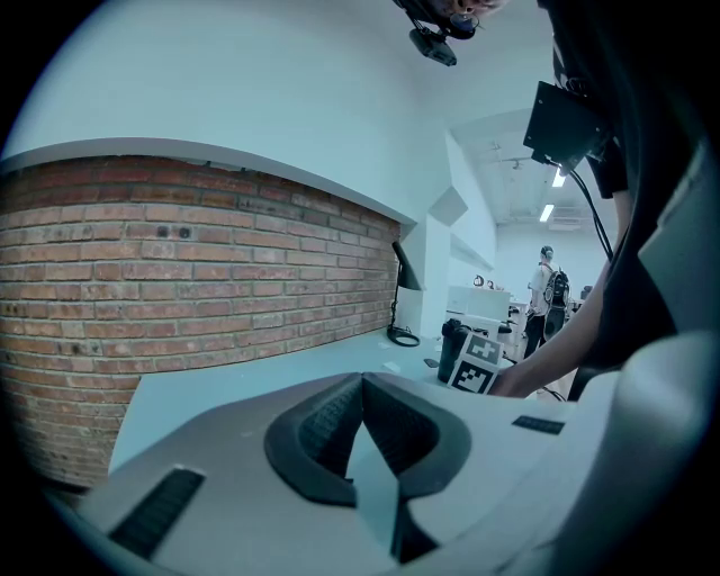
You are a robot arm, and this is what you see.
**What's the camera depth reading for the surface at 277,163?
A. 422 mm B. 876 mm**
A.

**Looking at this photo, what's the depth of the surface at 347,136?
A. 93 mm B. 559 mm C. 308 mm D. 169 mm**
B.

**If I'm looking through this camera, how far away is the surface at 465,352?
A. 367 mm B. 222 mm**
B.

